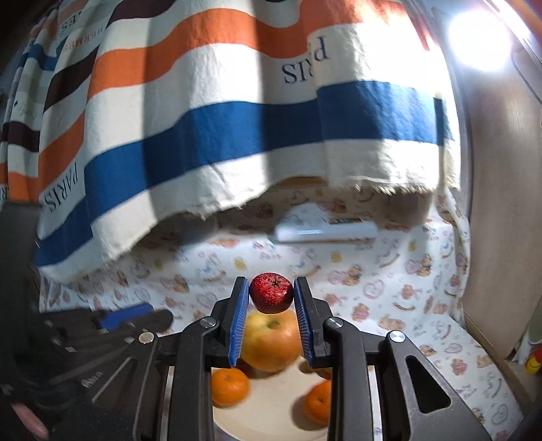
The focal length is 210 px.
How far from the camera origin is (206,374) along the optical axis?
2.16 inches

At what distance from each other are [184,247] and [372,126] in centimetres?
28.6

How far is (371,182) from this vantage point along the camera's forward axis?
0.192 m

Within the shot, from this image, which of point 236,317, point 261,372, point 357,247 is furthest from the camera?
point 357,247

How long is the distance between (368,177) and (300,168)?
120mm

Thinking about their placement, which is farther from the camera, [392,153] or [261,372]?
[261,372]

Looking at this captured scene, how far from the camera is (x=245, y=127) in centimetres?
20.4

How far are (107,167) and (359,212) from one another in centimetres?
38.0

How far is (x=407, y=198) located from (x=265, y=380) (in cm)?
32.6

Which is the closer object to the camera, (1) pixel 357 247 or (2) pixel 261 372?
(2) pixel 261 372

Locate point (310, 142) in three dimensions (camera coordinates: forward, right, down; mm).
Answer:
(274, 56, -121)

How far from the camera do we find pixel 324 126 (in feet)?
0.678

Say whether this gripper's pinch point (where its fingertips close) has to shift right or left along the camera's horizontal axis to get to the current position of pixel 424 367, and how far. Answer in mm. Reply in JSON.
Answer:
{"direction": "right", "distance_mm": 52}

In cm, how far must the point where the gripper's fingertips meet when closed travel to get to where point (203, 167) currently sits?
13.3

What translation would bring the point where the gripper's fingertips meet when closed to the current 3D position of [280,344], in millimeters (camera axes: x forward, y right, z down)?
(65, 9, 85)

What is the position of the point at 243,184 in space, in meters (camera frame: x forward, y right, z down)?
(0.214, -0.030, -0.047)

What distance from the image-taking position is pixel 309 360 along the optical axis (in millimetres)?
67

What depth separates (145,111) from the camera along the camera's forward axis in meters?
0.193

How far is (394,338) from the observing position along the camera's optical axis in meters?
0.064

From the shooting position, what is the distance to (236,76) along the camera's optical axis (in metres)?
0.177

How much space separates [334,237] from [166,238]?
264 millimetres

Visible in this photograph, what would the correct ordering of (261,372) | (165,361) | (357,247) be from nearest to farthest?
1. (165,361)
2. (261,372)
3. (357,247)

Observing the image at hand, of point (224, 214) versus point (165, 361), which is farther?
point (224, 214)

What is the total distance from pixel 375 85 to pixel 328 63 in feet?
0.184

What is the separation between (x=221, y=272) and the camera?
0.284 m

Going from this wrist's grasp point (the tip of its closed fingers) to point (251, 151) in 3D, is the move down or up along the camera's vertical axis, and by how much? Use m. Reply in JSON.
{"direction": "up", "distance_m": 0.122}

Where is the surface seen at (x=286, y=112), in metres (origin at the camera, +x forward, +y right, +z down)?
(0.258, 0.021, -0.162)
